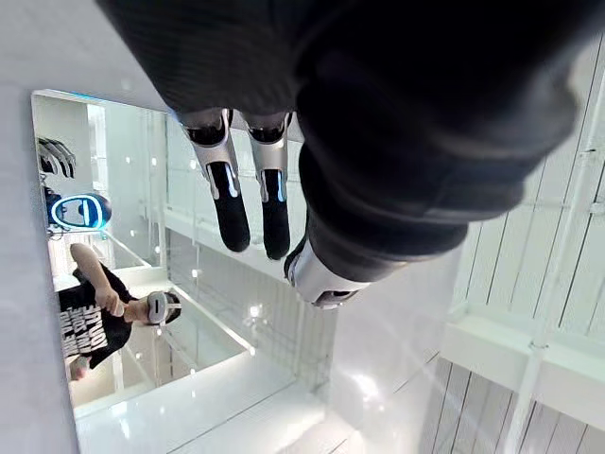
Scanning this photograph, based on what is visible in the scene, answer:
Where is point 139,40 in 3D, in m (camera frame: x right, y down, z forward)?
(-0.038, -0.044, 0.063)

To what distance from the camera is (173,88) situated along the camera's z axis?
7.5 centimetres

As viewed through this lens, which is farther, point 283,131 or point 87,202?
point 87,202

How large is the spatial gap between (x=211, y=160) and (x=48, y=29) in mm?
330

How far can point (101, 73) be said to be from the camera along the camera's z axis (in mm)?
329

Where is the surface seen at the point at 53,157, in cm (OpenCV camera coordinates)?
(-28.6, -8.9, 31.5)

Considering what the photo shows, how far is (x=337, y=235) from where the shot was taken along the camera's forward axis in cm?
7.9

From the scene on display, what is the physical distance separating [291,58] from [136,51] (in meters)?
0.037

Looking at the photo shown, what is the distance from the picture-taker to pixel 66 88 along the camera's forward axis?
12.25 inches

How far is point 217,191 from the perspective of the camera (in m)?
0.167

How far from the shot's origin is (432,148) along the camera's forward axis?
0.052 meters

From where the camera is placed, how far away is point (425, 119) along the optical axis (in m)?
0.049

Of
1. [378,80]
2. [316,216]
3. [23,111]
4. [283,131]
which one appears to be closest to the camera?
[378,80]

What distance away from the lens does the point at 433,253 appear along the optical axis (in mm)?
75

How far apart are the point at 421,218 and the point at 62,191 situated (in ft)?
1.349

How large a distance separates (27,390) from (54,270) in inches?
6.06

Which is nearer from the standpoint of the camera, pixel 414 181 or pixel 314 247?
pixel 414 181

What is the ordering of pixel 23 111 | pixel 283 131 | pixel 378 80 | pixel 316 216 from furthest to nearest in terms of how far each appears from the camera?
1. pixel 23 111
2. pixel 283 131
3. pixel 316 216
4. pixel 378 80

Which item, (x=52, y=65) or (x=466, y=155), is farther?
(x=52, y=65)

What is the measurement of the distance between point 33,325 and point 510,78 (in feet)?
1.582

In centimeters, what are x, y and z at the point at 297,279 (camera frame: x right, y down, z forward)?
(-0.6, 2.1, 14.4)

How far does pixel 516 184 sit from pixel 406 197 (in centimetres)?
2.5

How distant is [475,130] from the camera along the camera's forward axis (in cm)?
4.8
